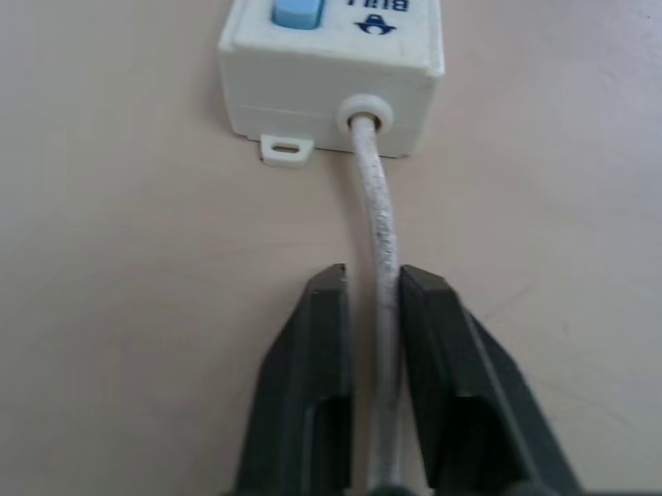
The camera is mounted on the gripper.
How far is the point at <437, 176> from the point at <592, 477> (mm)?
The distance separating the point at <437, 176> and the point at <592, 477> is roughly 85 mm.
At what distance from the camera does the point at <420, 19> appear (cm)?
The point at <420, 19> sits 10.8 cm from the camera.
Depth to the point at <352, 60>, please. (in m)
The z-distance from the camera to the point at <352, 60> is 0.100 m.
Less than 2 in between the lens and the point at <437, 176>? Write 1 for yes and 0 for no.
0
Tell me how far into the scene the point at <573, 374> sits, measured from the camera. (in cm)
In this image, the depth of the point at <573, 374> is roughly 9.9 cm.
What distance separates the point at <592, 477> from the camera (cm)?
The point at <592, 477> is at a depth of 8.9 cm.
